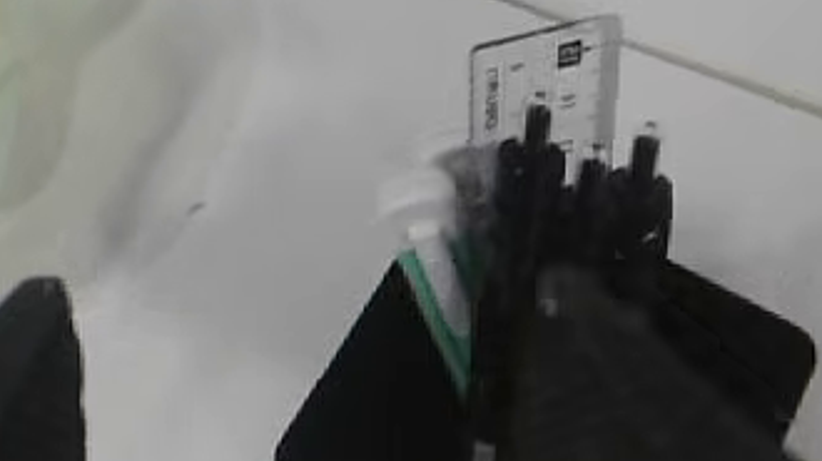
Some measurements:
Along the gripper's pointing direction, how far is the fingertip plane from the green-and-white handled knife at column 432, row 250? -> Around 3.3 in to go.
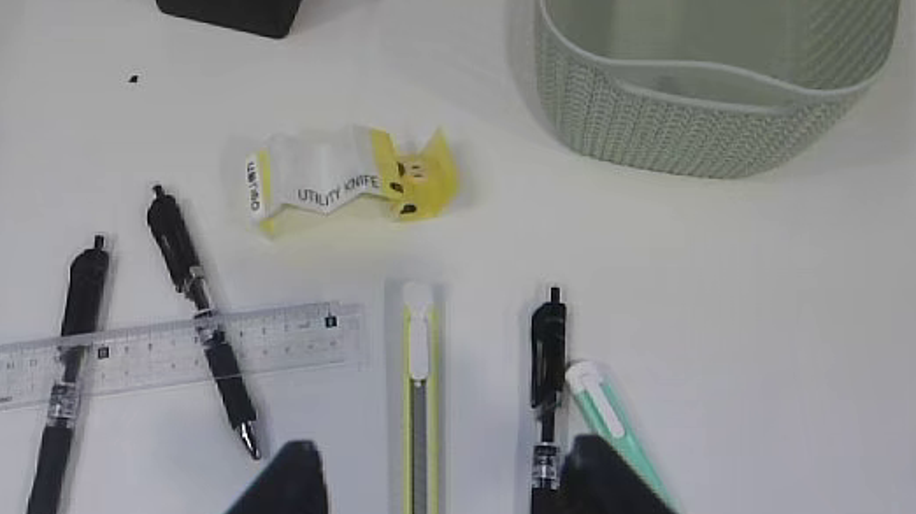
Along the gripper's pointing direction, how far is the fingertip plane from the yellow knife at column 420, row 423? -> Around 8.4 in to go.
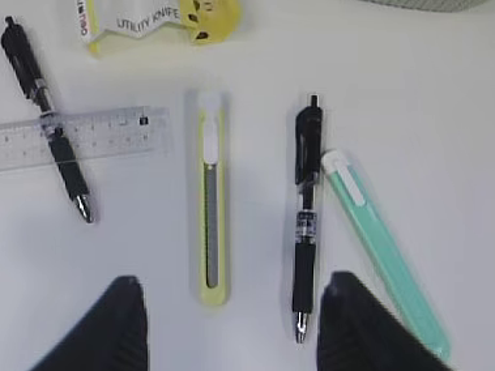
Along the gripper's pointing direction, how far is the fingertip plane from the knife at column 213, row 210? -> Around 8.7 in to go.
